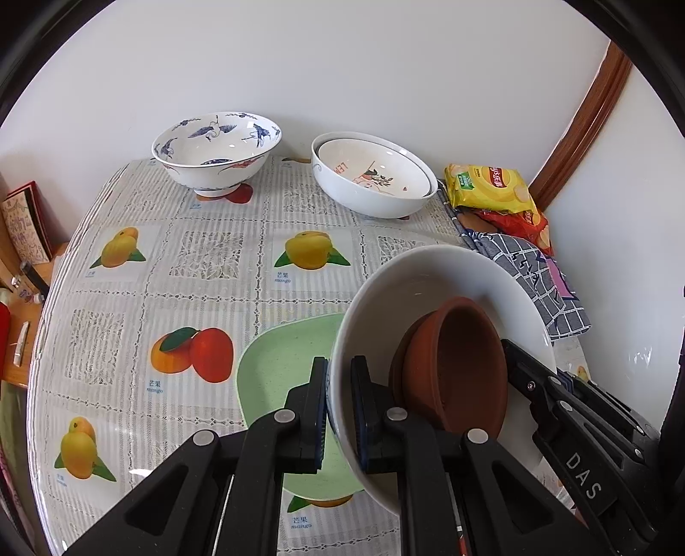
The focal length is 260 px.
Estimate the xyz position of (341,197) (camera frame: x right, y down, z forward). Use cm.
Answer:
(0.4, -13.0, 32.4)

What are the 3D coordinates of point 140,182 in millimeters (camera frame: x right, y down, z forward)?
(-318, -184, 303)

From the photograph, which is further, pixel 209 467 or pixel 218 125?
pixel 218 125

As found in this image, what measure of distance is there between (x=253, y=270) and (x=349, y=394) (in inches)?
8.43

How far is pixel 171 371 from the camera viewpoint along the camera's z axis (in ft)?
0.647

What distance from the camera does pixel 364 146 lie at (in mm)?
402

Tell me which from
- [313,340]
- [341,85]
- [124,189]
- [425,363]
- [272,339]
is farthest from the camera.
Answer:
[341,85]

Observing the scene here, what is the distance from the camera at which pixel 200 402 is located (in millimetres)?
192

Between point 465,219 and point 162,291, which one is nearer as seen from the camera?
point 162,291

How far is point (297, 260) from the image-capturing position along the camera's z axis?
0.291 meters

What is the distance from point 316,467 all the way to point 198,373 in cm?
18.5

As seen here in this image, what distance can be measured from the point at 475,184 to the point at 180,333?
0.503 metres

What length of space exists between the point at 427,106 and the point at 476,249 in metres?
0.284

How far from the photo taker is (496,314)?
0.130 meters

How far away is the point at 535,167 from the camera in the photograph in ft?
1.616

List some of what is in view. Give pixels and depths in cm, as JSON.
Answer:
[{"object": "large bowl", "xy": [433, 278], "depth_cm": 12.5}, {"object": "pale green plate", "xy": [278, 368], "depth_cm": 21.3}, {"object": "blue crane bowl", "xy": [214, 149], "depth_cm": 33.7}, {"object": "fruit-print tablecloth", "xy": [205, 273], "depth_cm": 25.7}, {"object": "white serving bowl", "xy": [363, 197], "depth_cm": 30.7}, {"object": "lemon-print dish", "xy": [376, 171], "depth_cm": 42.0}]

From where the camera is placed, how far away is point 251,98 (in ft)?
1.046

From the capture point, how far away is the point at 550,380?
9.0 cm
